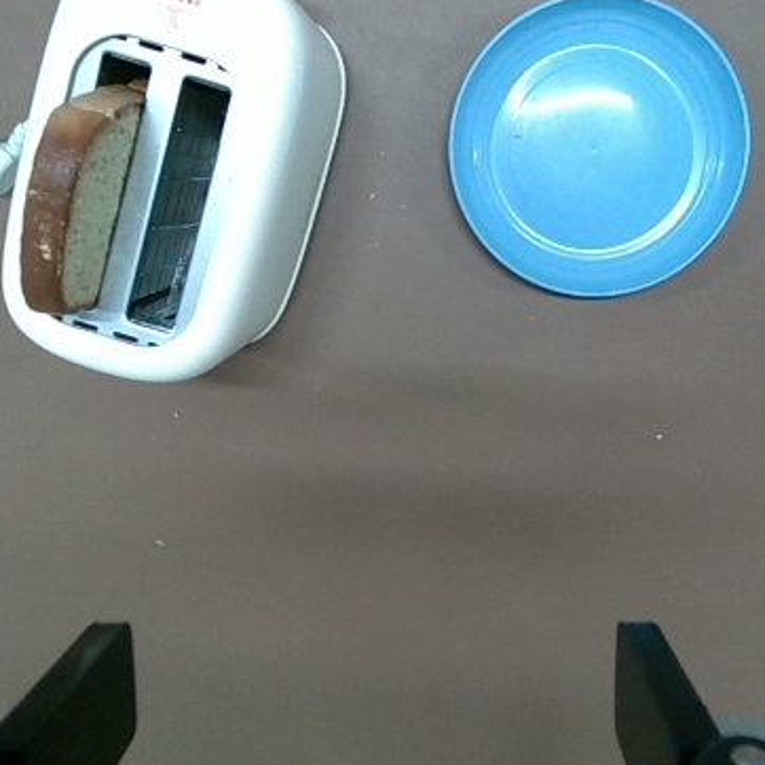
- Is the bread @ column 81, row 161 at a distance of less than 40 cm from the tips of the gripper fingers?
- Yes
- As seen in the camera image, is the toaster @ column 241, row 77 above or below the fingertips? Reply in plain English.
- The toaster @ column 241, row 77 appears above the fingertips in the camera image.
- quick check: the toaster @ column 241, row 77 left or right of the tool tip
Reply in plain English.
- I'm going with left.
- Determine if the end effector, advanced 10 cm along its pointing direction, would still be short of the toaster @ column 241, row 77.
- Yes
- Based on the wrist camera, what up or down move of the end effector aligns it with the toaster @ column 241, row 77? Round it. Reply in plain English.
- 17 cm up in the wrist view.
